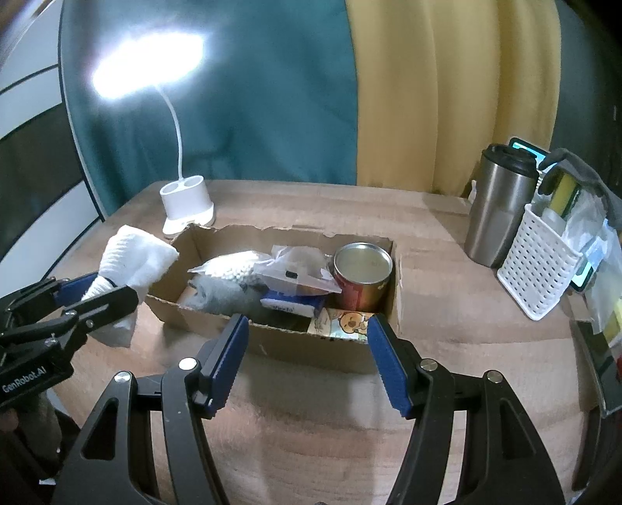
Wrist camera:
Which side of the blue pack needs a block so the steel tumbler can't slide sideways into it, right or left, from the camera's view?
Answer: Right.
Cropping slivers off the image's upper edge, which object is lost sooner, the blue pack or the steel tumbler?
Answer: The steel tumbler.
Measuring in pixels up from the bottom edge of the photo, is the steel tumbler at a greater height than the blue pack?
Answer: Yes.
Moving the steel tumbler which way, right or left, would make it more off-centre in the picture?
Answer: Right.
